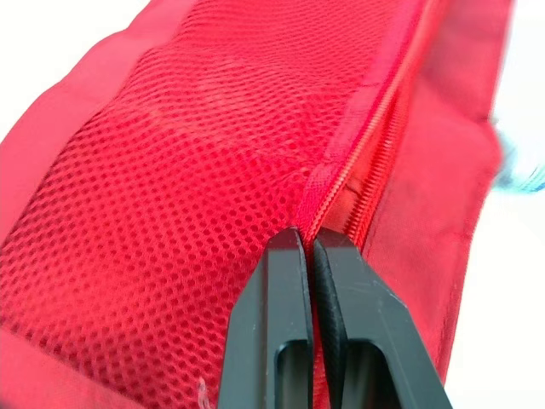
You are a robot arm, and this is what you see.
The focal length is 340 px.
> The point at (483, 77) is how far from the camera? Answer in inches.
The camera is 5.8 in from the point at (483, 77).
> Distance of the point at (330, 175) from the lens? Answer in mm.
The point at (330, 175) sits about 104 mm away.
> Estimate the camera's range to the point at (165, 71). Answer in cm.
Roughly 14.8 cm from the viewpoint.
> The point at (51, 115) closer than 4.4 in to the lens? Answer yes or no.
no
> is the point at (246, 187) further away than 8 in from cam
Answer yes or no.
no
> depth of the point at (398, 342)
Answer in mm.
57 mm.
